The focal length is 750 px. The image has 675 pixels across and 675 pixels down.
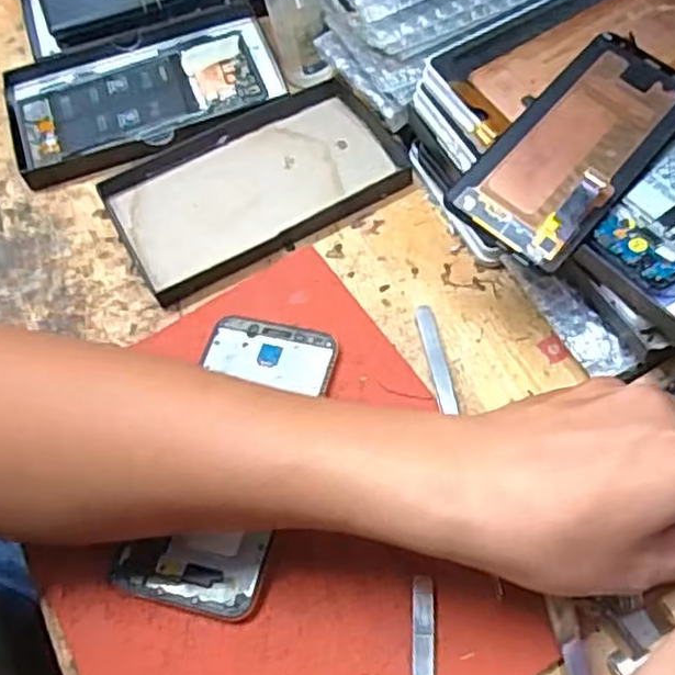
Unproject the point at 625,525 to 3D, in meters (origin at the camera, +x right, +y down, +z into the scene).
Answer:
(0.104, 0.068, 0.262)

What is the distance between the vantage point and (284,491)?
0.916 feet

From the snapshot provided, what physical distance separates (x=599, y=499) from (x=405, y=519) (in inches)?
2.77

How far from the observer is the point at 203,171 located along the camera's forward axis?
484 mm

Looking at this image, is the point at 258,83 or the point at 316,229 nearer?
the point at 316,229

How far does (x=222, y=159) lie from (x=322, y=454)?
0.271m

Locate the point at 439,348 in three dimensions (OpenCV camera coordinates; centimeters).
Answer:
(5.7, 0.6, 40.8)

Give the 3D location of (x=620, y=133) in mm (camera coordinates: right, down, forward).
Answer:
(144, -104, 365)

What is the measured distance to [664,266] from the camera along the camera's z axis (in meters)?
0.329

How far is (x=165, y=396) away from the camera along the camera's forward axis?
0.298m

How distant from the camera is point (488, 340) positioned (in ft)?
1.329

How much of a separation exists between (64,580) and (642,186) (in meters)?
0.334

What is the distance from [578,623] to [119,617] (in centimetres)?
20.7

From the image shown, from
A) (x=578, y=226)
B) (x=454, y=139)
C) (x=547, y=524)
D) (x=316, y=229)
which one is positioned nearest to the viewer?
(x=547, y=524)

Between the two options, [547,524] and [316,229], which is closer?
[547,524]

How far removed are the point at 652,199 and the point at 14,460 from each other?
0.996 ft

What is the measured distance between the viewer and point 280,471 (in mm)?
278

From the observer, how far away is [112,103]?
0.507 m

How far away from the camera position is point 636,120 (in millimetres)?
367

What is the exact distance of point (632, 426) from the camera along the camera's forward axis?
274 mm

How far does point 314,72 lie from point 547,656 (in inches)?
14.91

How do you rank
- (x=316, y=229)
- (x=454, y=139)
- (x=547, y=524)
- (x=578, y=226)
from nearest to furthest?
(x=547, y=524) < (x=578, y=226) < (x=454, y=139) < (x=316, y=229)

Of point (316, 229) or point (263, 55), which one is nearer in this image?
point (316, 229)
